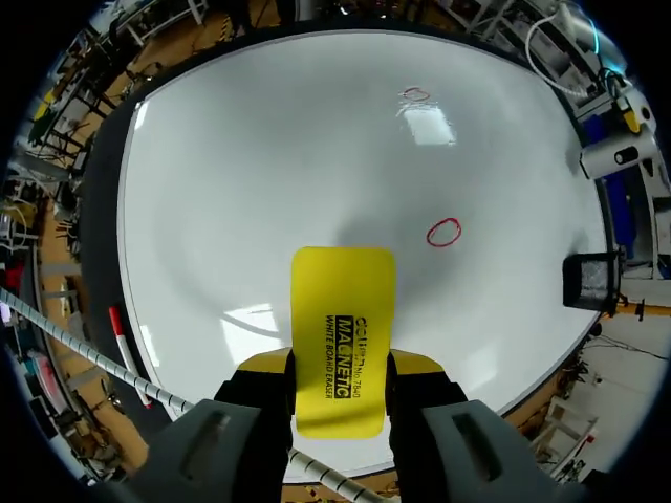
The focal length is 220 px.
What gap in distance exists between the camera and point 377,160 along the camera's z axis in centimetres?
18.7

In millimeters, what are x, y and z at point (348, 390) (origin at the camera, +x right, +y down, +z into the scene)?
(4, 62, 89)

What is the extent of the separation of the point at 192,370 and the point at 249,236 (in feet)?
0.508

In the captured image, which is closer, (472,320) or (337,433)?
(337,433)

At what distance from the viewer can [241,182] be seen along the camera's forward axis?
17.8 cm

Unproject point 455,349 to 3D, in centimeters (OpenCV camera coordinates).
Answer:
(11.4, 9.3, 18.6)

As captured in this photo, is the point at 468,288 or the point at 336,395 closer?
the point at 336,395

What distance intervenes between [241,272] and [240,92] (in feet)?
0.666

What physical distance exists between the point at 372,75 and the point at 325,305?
25.3 centimetres

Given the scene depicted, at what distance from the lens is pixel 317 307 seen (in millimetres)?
93

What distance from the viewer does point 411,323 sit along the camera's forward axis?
0.602 feet

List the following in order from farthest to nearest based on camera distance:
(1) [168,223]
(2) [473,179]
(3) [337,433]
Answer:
(2) [473,179] > (1) [168,223] > (3) [337,433]

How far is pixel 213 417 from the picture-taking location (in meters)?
0.043

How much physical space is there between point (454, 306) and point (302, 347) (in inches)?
6.20

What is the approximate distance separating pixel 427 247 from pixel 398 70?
221mm

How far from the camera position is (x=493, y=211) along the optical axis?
193 mm

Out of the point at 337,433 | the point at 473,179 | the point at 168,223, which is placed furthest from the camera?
the point at 473,179

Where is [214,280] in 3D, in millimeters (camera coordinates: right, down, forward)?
(-113, 21, 174)

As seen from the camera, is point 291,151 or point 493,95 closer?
point 291,151

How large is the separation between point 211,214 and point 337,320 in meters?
0.158

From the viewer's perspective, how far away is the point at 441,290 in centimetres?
18.6

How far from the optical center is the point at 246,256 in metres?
0.177

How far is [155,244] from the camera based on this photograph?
0.170m
